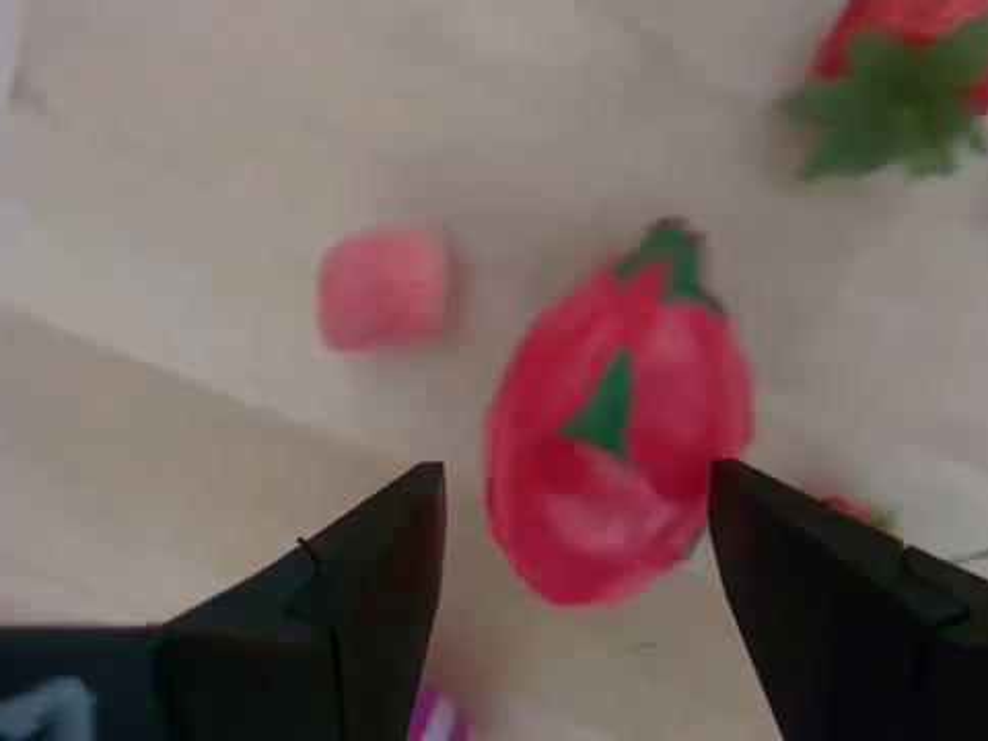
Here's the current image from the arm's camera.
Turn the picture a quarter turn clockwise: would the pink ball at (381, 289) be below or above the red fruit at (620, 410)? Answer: Above
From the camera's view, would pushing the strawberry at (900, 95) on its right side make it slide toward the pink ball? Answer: Yes
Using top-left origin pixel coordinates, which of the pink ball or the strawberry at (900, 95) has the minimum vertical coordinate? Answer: The strawberry
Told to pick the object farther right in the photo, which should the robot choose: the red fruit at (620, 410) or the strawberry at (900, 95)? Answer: The strawberry
